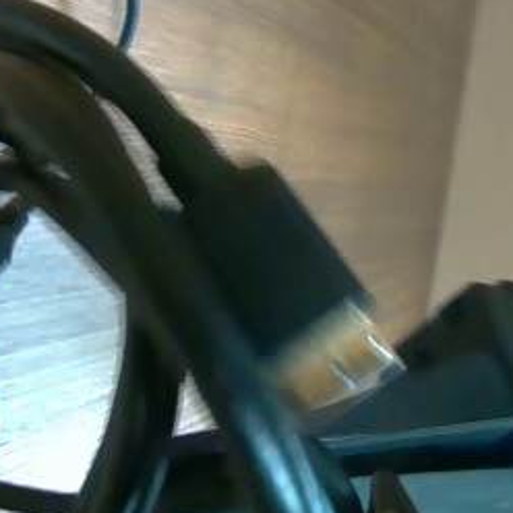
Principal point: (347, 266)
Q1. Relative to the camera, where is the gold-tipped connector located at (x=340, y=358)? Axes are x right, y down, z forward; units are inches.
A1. (0.0, 0.4, 3.0)

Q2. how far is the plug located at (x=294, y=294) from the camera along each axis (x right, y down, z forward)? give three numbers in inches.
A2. (-0.2, 0.1, 3.0)

